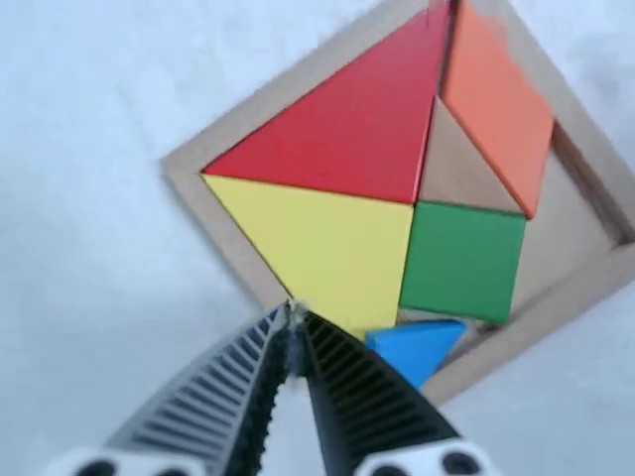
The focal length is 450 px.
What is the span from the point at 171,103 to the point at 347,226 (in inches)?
2.65

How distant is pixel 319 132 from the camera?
5.26 inches

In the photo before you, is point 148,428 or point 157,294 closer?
point 148,428

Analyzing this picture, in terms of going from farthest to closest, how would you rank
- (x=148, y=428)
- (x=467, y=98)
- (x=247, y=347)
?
1. (x=467, y=98)
2. (x=247, y=347)
3. (x=148, y=428)

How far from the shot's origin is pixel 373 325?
136 millimetres

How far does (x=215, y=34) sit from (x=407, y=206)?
0.259 ft

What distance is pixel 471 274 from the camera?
13.3 centimetres

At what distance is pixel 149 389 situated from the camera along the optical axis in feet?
0.493

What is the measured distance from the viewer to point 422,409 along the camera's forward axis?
0.293ft

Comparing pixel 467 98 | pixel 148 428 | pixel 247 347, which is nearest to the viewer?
pixel 148 428

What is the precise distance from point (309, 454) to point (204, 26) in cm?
14.2

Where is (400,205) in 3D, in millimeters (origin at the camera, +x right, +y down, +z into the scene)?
(28, -8, 133)

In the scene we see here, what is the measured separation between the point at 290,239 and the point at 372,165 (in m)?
0.033

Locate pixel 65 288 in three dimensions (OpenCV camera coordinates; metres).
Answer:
(-0.079, 0.018, 0.148)

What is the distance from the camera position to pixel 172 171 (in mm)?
137

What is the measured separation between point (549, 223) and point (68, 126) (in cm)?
15.3

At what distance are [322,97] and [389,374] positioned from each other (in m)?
0.080

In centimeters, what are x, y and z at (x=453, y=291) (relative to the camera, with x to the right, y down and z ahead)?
(4.3, 1.7, 13.4)

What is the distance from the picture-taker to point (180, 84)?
141 millimetres

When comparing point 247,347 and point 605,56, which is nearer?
point 247,347

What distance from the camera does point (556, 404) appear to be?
146mm

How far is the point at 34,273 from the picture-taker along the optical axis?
0.148m

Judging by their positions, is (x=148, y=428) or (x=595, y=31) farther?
(x=595, y=31)
